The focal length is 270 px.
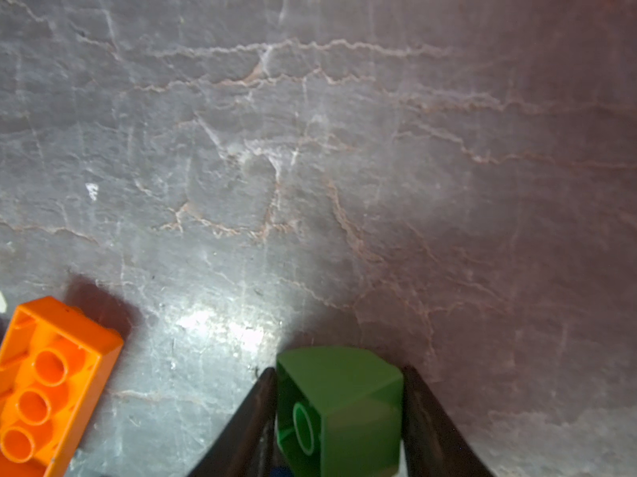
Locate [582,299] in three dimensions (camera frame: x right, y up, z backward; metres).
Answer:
(0.089, -0.019, -0.085)

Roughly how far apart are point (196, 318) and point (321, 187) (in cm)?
6.5

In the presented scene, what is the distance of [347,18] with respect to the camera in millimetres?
83

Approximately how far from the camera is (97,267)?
0.345 feet

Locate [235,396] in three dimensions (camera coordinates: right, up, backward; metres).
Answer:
(-0.031, -0.056, -0.105)

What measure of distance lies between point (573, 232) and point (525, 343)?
1.52 inches

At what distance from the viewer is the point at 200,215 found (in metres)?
0.10

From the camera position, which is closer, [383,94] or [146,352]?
[383,94]

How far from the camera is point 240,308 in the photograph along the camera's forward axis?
10.0cm

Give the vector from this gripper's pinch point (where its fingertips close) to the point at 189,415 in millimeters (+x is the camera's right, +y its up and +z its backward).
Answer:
(-54, -16, -13)

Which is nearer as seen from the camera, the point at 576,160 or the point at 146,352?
the point at 576,160

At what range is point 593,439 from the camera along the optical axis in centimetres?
9.1

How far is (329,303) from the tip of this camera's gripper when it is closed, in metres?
0.03

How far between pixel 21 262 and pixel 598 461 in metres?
0.22

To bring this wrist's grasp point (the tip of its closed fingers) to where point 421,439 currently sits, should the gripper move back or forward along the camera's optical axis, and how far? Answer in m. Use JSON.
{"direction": "back", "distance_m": 0.029}

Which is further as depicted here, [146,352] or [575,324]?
[146,352]

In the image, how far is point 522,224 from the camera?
0.277 ft

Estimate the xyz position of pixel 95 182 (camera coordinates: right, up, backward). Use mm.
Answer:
(-80, 19, -101)

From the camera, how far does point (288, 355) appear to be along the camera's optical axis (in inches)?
3.65

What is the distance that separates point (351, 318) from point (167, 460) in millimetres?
91

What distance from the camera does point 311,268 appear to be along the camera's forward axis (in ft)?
0.31

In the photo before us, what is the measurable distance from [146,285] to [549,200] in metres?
0.14

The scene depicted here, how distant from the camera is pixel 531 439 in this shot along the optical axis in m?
0.09

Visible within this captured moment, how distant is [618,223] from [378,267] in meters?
0.08

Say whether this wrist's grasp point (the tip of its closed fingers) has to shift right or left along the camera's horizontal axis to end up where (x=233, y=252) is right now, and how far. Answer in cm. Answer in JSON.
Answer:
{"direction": "left", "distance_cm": 3.5}
